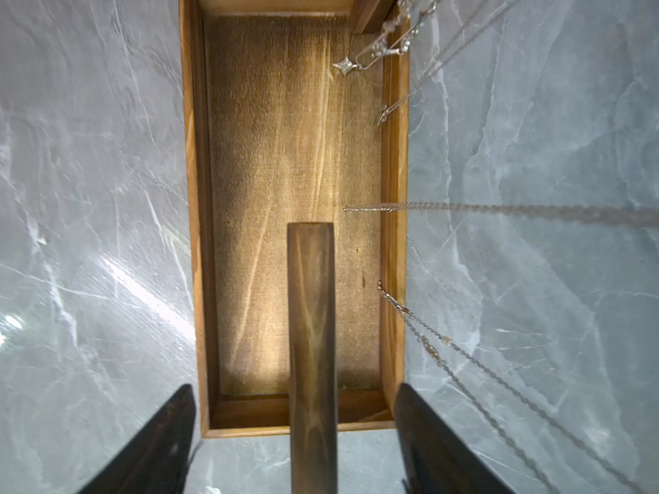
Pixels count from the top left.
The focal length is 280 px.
Query: Camera-to-pixel (164, 257) range? A rough figure will do.
Result: Around 21 cm
Query: Work out how far pixel (276, 318) is from the camera's viewpoint. A rough figure will do.
Result: Around 23 cm
Query: Distance of pixel (115, 409) from the lens? A rough figure will do.
Result: Around 22 cm
Query: Tell me the depth offset from pixel (210, 317) to pixel (543, 474). A rough figure will do.
Result: Around 8 cm
Query: How far does the camera sit from pixel (52, 242)? A rough figure will do.
Result: Around 20 cm
